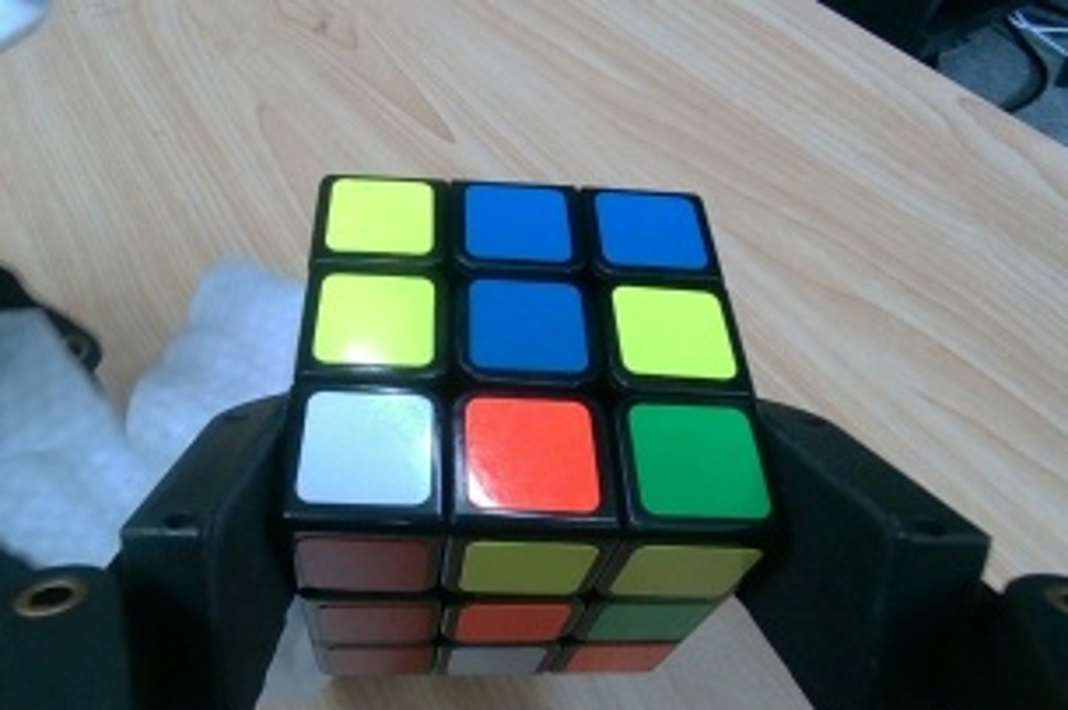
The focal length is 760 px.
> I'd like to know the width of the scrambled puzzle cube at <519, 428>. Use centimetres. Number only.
4.9
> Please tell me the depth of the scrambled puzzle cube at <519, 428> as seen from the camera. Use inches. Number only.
3.1
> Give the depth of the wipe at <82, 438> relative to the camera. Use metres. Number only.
0.132
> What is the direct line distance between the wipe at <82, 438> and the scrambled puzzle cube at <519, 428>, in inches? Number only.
3.5
